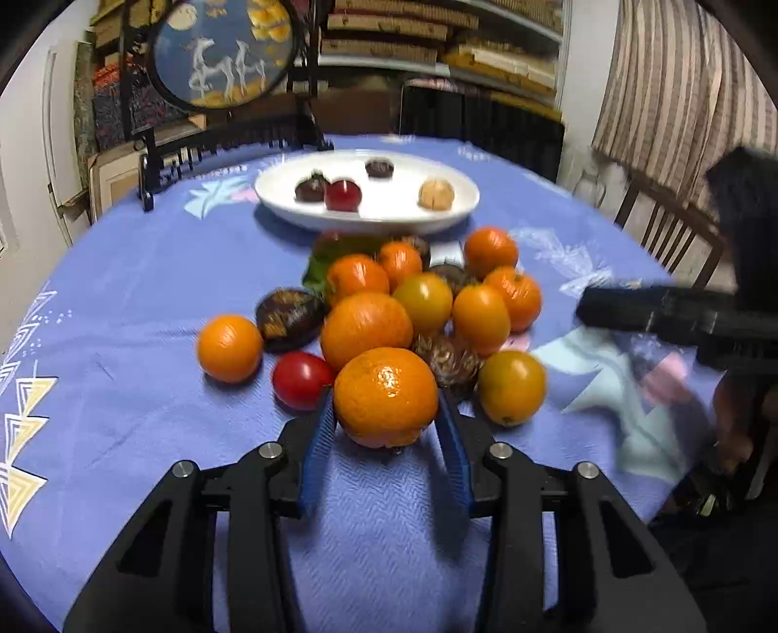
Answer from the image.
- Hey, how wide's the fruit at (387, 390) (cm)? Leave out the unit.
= 3.8
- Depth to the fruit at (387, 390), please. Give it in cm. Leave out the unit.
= 10.1
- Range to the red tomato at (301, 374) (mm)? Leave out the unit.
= 129
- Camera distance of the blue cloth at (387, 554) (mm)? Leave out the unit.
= 90
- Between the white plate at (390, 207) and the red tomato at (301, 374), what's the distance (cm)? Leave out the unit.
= 24.8
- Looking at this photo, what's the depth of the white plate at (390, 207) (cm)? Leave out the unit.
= 32.0
